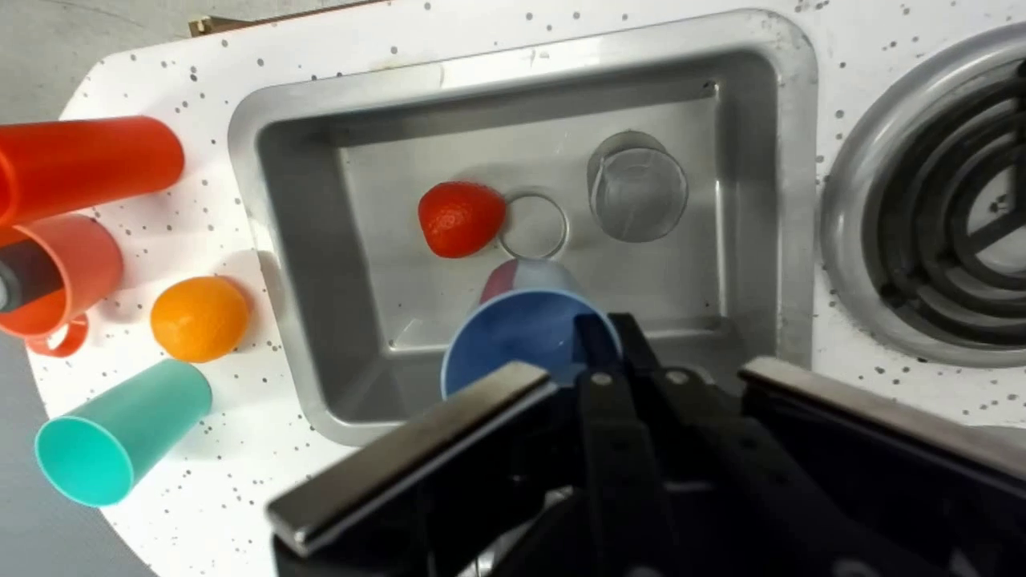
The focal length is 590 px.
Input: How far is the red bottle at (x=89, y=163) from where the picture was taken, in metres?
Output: About 0.231 metres.
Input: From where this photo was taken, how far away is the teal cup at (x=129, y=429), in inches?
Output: About 10.6 inches.
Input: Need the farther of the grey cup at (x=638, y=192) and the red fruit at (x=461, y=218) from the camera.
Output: The red fruit.
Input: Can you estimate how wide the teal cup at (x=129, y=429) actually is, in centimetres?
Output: About 4.4 centimetres.
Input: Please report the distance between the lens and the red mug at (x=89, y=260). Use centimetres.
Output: About 28.0 centimetres.
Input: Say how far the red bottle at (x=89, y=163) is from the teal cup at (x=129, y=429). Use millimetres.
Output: About 120 millimetres.
